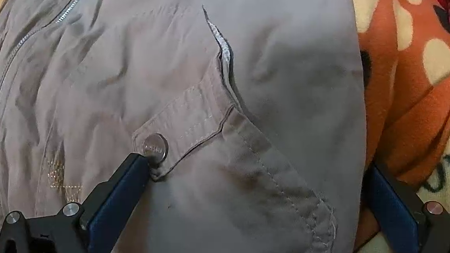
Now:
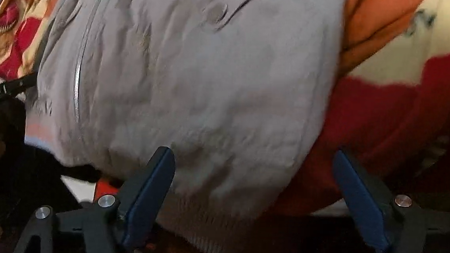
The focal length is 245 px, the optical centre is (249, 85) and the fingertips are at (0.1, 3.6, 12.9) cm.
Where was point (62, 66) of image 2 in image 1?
out of view
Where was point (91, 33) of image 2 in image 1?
out of view
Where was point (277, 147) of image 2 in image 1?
out of view
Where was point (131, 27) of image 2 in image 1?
[36, 144]
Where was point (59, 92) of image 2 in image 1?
out of view
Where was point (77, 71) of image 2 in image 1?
out of view
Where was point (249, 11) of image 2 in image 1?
[203, 169]
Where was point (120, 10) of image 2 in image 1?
[22, 110]
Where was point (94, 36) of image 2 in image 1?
out of view
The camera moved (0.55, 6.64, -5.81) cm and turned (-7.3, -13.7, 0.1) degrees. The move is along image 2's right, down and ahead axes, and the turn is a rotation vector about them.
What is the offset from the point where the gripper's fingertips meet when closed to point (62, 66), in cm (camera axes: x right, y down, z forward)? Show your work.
Match in image 1: out of view, so can't triangulate
Depth ≈ 19.9 cm
Right of the camera ≈ -19.4 cm
Down from the camera ≈ -2.1 cm
From the fingertips = (right, down, depth) - fingertips = (-19.4, -2.1, 19.9) - (0.1, 3.6, 12.9) = (-19.5, -5.7, 7.0) cm
Between the fingers? no
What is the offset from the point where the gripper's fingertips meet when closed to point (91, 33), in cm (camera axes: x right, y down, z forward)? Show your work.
Match in image 1: out of view, so can't triangulate
Depth ≈ 18.2 cm
Right of the camera ≈ -14.1 cm
Down from the camera ≈ -4.6 cm
From the fingertips = (right, down, depth) - fingertips = (-14.1, -4.6, 18.2) - (0.1, 3.6, 12.9) = (-14.2, -8.2, 5.3) cm
Between the fingers? no
